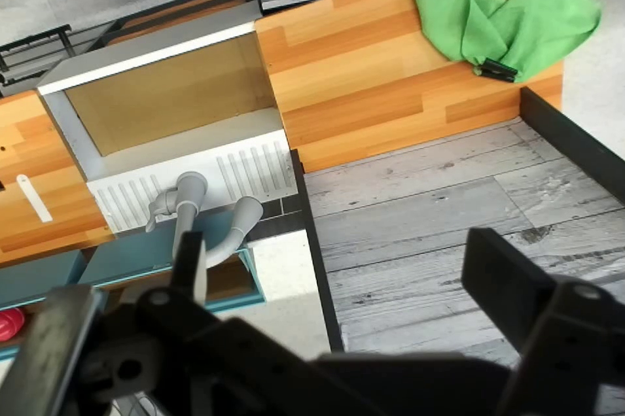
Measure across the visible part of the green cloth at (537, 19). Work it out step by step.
True size ≈ 22.5 cm
Opposite edges: (428, 38), (600, 9)
Size in pixels = √((600 − 428)² + (38 − 9)²) = 174 px
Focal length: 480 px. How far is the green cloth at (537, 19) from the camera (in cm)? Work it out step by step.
Distance from the camera = focal length × true size ÷ size in pixels = 480 × 22.5 ÷ 174 = 62.1 cm
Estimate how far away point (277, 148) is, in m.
0.757
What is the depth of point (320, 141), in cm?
74.7
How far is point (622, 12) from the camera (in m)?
1.208
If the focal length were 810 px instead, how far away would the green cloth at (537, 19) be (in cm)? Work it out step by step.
Distance from the camera = focal length × true size ÷ size in pixels = 810 × 22.5 ÷ 174 = 104.7 cm
